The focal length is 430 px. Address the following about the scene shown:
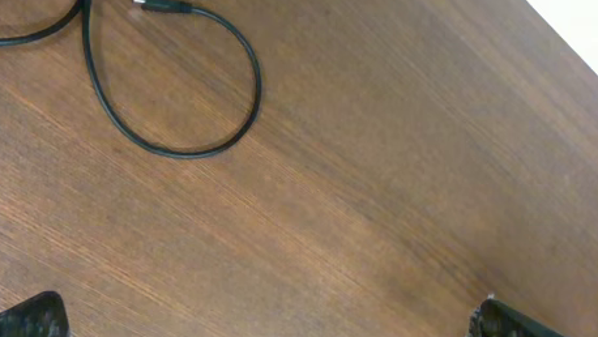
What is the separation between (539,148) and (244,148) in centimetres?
41.1

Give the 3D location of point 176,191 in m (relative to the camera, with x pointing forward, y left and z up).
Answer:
(0.357, 0.104, -0.019)

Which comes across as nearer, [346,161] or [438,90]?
[346,161]

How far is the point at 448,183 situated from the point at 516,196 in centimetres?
11.0

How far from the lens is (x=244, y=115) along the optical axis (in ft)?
1.300

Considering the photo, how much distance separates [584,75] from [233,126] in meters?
0.554

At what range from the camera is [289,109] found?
0.418 m

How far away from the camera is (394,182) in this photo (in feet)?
1.502

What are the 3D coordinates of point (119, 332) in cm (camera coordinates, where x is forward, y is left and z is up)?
(32.0, 13.9, -12.7)

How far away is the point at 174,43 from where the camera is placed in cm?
37.9

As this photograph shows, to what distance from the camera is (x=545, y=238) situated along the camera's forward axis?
0.545 meters

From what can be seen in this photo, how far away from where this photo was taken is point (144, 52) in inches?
14.40

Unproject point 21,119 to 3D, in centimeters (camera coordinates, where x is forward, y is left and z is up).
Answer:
(31.5, 21.4, 3.8)

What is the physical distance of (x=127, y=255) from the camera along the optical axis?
0.332 metres

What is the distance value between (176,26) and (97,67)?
0.081 meters

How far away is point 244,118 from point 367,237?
17.0 centimetres

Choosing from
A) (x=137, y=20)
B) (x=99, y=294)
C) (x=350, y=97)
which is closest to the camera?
(x=99, y=294)

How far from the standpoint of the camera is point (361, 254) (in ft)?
1.393

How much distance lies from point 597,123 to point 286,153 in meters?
0.505

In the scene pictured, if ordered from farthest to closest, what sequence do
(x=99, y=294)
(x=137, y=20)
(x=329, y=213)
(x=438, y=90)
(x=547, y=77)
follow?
(x=547, y=77) → (x=438, y=90) → (x=329, y=213) → (x=137, y=20) → (x=99, y=294)

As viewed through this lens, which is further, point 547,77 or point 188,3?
point 547,77

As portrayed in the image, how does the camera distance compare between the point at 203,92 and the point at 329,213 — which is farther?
the point at 329,213

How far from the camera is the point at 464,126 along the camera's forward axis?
1.701 ft
